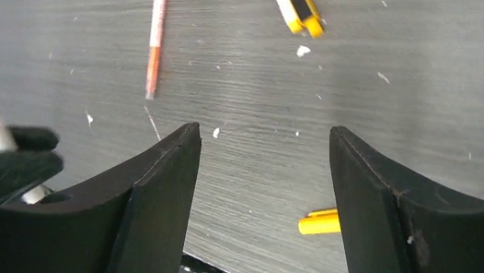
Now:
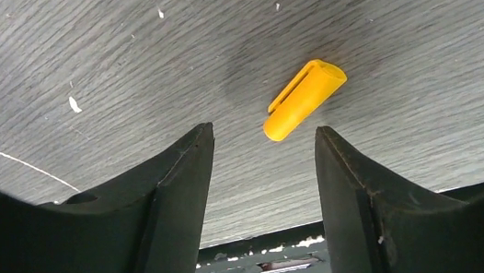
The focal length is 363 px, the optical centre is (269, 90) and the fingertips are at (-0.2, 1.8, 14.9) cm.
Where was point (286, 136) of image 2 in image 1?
[307, 233]
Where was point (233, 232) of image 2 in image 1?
[229, 265]
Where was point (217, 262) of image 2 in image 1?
out of view
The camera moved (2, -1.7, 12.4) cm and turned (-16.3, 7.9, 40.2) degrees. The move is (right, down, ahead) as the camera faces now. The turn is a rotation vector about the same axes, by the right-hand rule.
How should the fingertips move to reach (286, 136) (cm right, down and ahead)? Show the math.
Same point in image 1: (307, 233)
Lens distortion: small
Corrected for the turn = (307, 233) rotated by (16.3, -7.9, -40.2) degrees = (303, 92)
Shift in y = 92 − 136 = -44 px
Pixels from centre = 92 − 90 = 2 px
Depth = (focal length × move down − pixels from centre × move ahead) / shift = (363 × (-1.7) − 2 × 12.4) / (-44) = (-617.1 − 24.8) / (-44) = -641.9 / (-44) = 14.6 cm
Right of the camera = (x − centre x) × depth / focal length = (286 − 269) × 14.6 / 363 = 0.7 cm
Down from the camera = (y − centre y) × depth / focal length = (136 − 90) × 14.6 / 363 = 1.9 cm
Offset = (right, down, depth) − fingertips = (0.7, 1.9, 14.6) − (-0.2, 1.8, 14.9) = (0.9, 0.1, -0.3) cm
Between the fingers? yes
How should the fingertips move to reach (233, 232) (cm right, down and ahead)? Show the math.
Same point in image 1: (229, 265)
Lens distortion: small
Corrected for the turn = (229, 265) rotated by (16.3, -7.9, -40.2) degrees = (267, 160)
Shift in y = 160 − 232 = -72 px
Pixels from centre = 160 − 90 = 70 px
Depth = (focal length × move down − pixels from centre × move ahead) / shift = (363 × (-1.7) − 70 × 12.4) / (-72) = (-617.1 − 868) / (-72) = -1485.1 / (-72) = 20.6 cm
Right of the camera = (x − centre x) × depth / focal length = (233 − 269) × 20.6 / 363 = -2.0 cm
Down from the camera = (y − centre y) × depth / focal length = (232 − 90) × 20.6 / 363 = 8.1 cm
Offset = (right, down, depth) − fingertips = (-2.0, 8.1, 20.6) − (-0.2, 1.8, 14.9) = (-1.8, 6.3, 5.7) cm
Between the fingers? no
